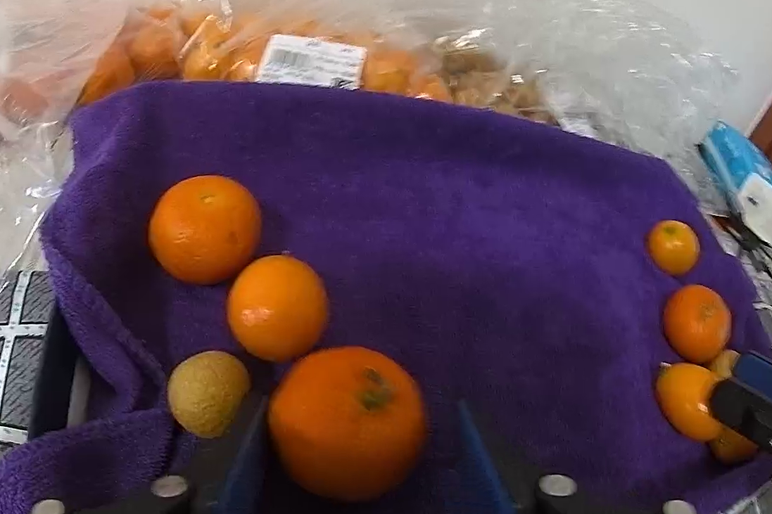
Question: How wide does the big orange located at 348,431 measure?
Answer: 3.9 cm

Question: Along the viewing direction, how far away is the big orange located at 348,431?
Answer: 9.8 cm

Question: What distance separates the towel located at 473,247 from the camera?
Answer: 19.0 cm

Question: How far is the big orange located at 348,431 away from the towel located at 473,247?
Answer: 11.9 cm

